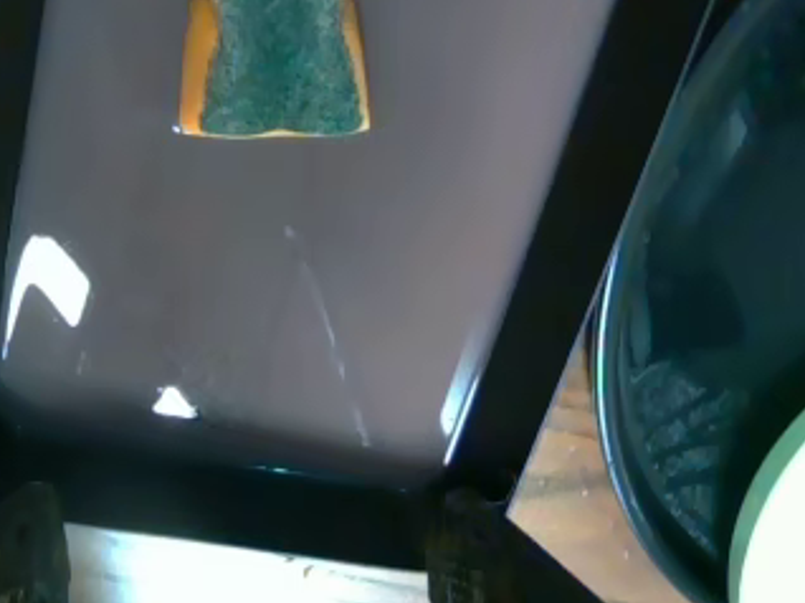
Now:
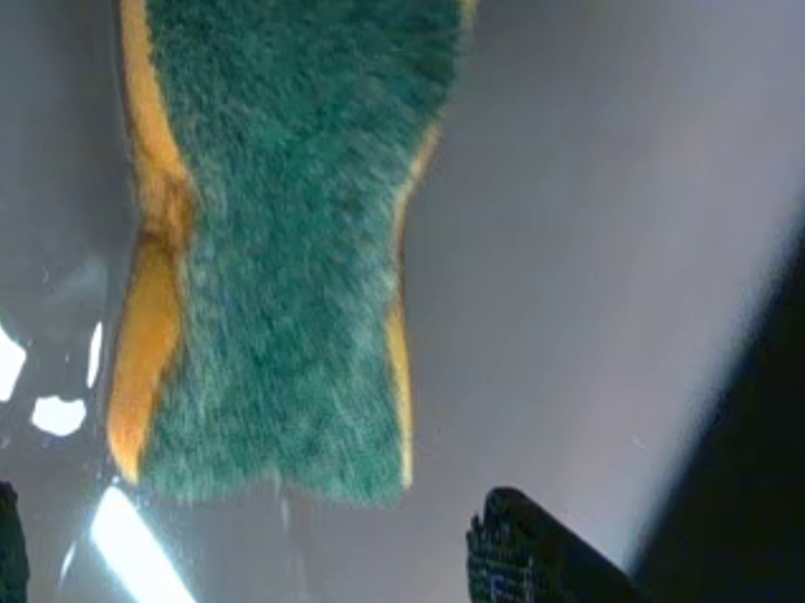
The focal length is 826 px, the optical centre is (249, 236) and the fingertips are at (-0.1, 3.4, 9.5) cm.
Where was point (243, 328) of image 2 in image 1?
[255, 28]
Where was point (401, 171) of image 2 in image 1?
out of view
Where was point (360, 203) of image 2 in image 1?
out of view
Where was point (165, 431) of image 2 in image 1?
[213, 92]
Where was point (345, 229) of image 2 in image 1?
out of view
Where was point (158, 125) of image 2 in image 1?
out of view
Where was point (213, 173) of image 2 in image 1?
out of view
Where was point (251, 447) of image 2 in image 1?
[268, 108]
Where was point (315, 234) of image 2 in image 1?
out of view
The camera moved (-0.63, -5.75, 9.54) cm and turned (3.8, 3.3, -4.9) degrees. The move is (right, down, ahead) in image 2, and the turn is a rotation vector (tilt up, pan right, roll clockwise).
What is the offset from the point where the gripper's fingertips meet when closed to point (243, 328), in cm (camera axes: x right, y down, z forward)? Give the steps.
Same point in image 1: (255, 28)
Lens distortion: small
Corrected for the turn = (255, 28) rotated by (-3.8, -3.3, 4.9) degrees = (223, 84)
Shift in y = 84 - 328 = -244 px
Pixels from centre = 84 - 236 = -152 px
Depth = (focal length * move down - pixels from centre * move ahead) / shift = (826 * (-5.75) - (-152) * 9.54) / (-244) = (-4749.5 - (-1450.08)) / (-244) = -3299.42 / (-244) = 13.5 cm
Right of the camera = (x - centre x) * depth / focal length = (243 - 249) * 13.5 / 826 = -0.1 cm
Down from the camera = (y - centre y) * depth / focal length = (328 - 236) * 13.5 / 826 = 1.5 cm
From the fingertips = (right, down, depth) - fingertips = (-0.1, 1.5, 13.5) - (-0.1, 3.4, 9.5) = (0.0, -1.9, 4.0) cm
Between the fingers? no
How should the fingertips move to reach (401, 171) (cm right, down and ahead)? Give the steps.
Same point in image 1: out of view, so can't triangulate
Depth ≈ 12.6 cm
Right of the camera = (x - centre x) * depth / focal length = (401 - 249) * 12.6 / 826 = 2.3 cm
Down from the camera = (y - centre y) * depth / focal length = (171 - 236) * 12.6 / 826 = -1.0 cm
From the fingertips = (right, down, depth) - fingertips = (2.3, -1.0, 12.6) - (-0.1, 3.4, 9.5) = (2.4, -4.4, 3.1) cm
Between the fingers? no
